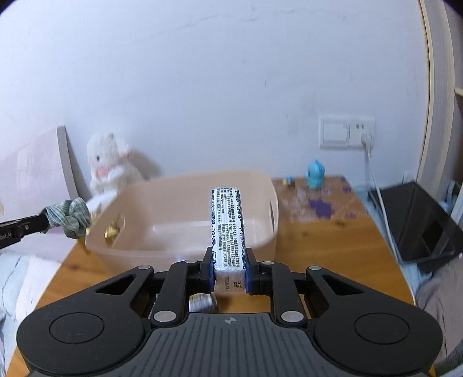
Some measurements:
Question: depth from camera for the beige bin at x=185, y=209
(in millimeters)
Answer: 453 mm

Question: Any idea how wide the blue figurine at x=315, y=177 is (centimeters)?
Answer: 5.0 cm

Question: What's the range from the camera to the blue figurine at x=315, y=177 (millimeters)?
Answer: 523 mm

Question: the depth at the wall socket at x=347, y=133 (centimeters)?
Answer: 50.8 cm

